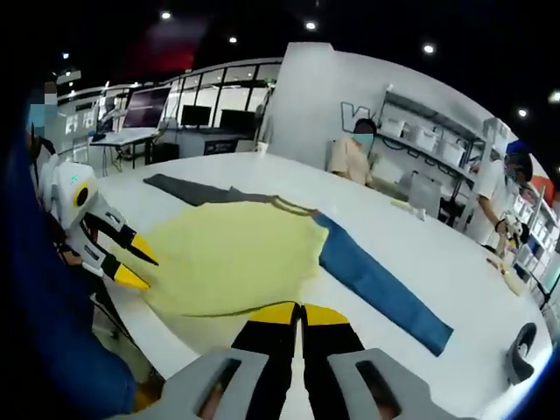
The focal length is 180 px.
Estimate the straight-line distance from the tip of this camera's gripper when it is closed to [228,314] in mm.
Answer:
134

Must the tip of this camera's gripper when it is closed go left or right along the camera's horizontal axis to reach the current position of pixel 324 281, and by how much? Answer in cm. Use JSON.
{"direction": "right", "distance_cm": 4.5}

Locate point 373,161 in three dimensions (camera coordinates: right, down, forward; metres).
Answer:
(1.113, -0.808, 2.258)

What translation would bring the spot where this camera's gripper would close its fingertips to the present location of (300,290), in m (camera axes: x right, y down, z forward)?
(0.004, 0.051, 0.146)

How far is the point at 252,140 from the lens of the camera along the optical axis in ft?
9.020

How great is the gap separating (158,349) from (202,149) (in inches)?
95.27

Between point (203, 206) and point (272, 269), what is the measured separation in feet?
0.809

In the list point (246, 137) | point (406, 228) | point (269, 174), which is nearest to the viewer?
point (406, 228)

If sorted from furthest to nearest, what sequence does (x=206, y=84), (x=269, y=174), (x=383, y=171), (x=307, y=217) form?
(x=206, y=84) → (x=383, y=171) → (x=269, y=174) → (x=307, y=217)

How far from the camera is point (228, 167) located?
2.524ft

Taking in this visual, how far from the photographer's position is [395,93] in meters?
1.559

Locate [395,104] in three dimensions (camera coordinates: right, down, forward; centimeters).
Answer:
(150.4, -168.5, 199.3)

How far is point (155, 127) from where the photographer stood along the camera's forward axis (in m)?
0.617

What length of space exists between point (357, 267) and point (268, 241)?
18.2 centimetres

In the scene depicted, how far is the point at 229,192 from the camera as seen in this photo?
1.718ft

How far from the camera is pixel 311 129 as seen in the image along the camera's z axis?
8.823ft

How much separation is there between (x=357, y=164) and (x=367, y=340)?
5.176 ft

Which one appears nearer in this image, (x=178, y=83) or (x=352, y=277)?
(x=352, y=277)

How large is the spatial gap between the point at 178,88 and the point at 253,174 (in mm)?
5470

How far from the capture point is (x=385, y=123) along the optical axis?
71.54 inches

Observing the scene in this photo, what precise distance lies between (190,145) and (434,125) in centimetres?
353.4

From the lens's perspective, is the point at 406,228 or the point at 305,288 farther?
the point at 406,228

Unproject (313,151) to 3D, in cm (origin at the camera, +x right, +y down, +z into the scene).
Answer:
(36.5, -110.3, 280.7)

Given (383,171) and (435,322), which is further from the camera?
(383,171)

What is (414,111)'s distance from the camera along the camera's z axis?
1874 mm

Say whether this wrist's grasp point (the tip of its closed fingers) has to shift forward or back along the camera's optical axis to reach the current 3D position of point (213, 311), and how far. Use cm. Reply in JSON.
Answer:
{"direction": "forward", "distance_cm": 7.3}

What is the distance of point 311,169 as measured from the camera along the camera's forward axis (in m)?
1.132
